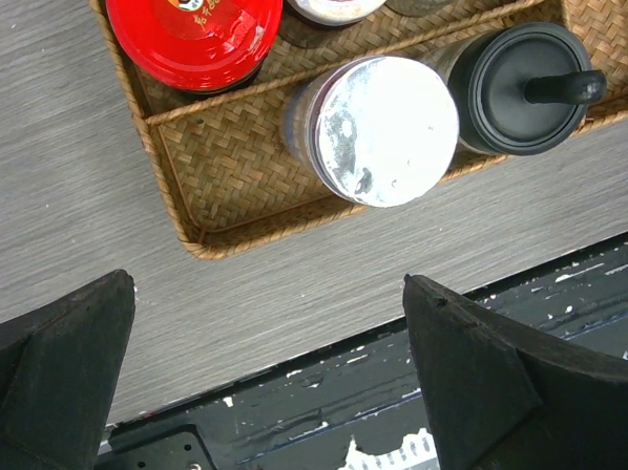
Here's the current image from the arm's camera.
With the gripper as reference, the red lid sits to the left.
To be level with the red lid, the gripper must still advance 8.5 cm.
